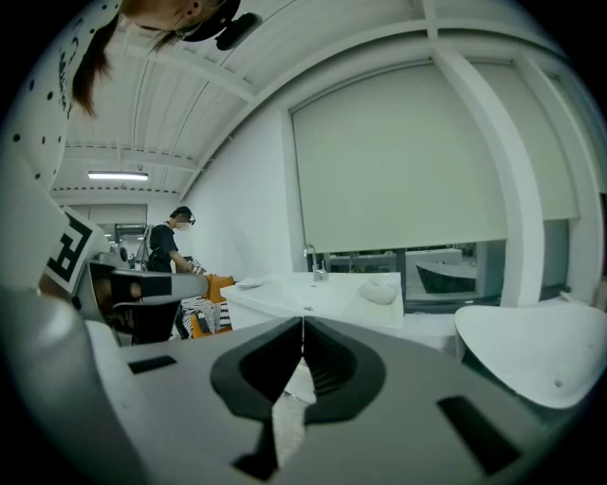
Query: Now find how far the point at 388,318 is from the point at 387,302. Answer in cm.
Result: 13cm
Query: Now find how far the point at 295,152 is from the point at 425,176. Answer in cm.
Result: 113cm
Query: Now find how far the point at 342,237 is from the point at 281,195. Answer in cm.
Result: 62cm
